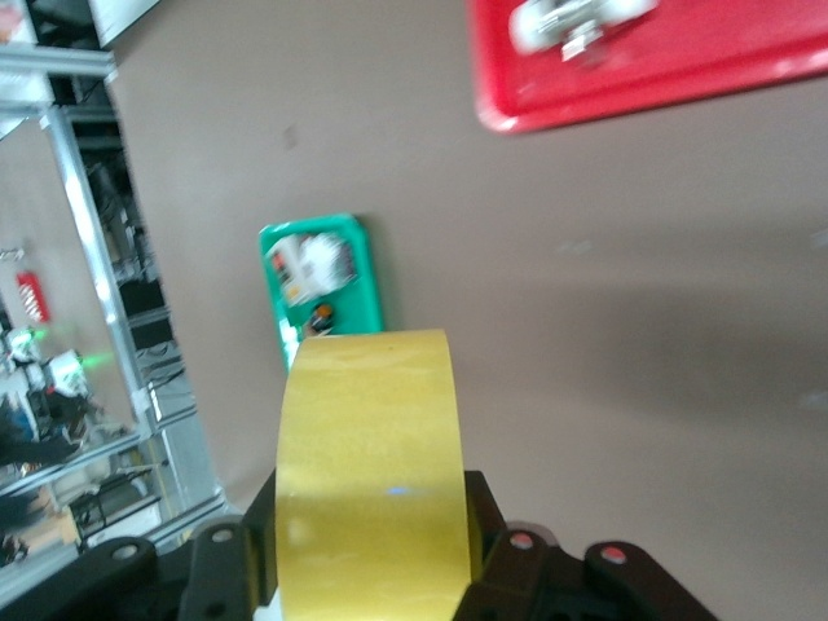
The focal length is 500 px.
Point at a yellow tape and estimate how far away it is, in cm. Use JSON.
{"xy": [371, 527], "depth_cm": 12.4}
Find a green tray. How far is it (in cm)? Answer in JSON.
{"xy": [355, 303], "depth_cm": 75.6}
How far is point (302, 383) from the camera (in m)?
0.149
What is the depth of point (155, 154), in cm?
112.7
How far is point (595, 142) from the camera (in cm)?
46.2
